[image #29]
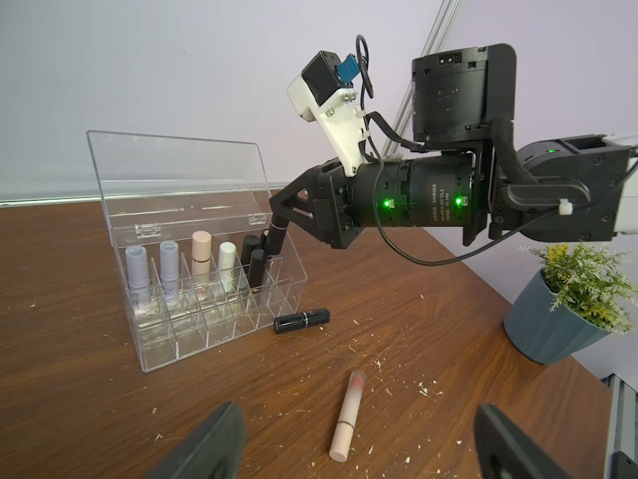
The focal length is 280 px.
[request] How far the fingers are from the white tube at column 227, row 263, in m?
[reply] 0.307m.
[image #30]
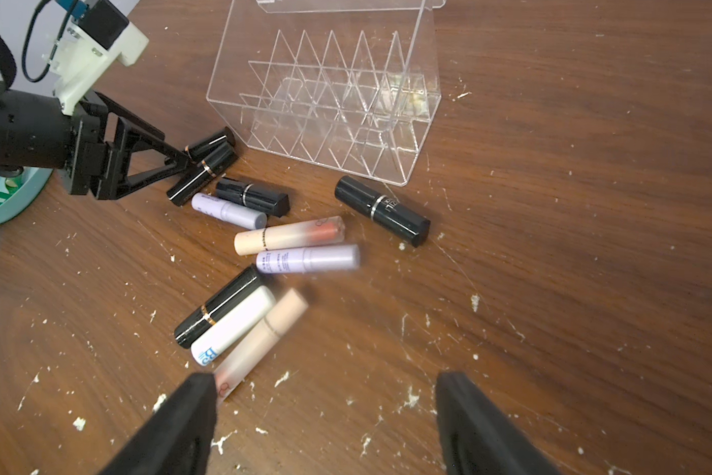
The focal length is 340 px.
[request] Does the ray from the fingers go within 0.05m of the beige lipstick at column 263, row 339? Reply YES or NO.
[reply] NO.
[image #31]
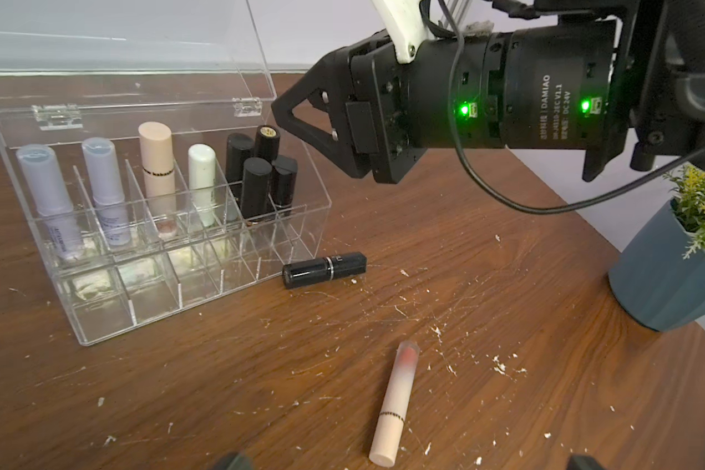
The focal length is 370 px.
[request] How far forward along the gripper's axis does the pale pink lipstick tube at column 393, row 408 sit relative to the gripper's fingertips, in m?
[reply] 0.134m.
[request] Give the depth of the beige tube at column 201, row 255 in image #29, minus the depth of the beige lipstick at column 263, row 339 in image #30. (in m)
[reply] 0.072m.
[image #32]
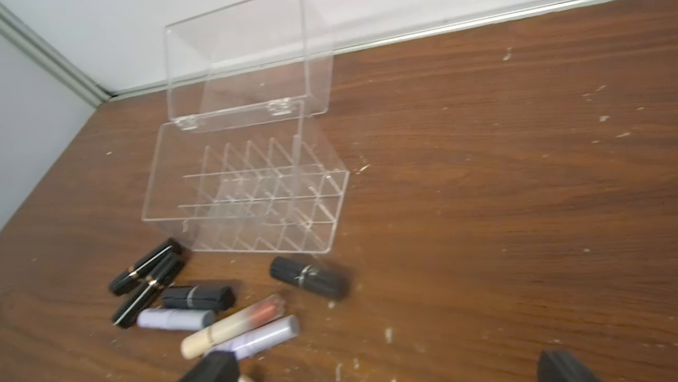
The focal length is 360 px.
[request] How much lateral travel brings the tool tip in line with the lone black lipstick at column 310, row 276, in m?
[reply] Left: 0.055m.
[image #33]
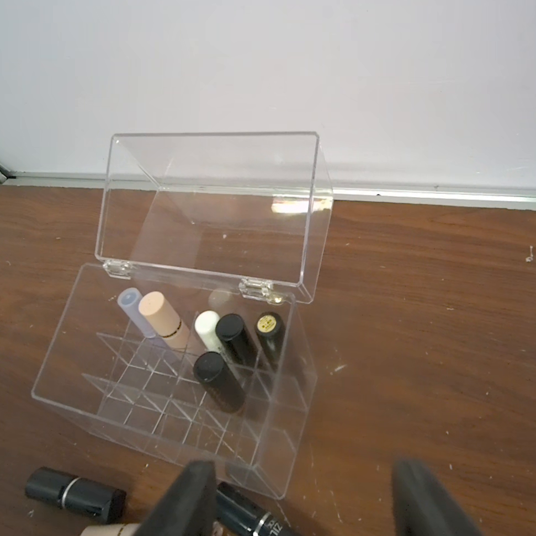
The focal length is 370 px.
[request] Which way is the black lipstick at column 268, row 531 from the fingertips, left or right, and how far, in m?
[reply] Left: 0.012m.
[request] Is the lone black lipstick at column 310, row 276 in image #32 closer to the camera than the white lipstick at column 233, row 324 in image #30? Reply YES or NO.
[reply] NO.
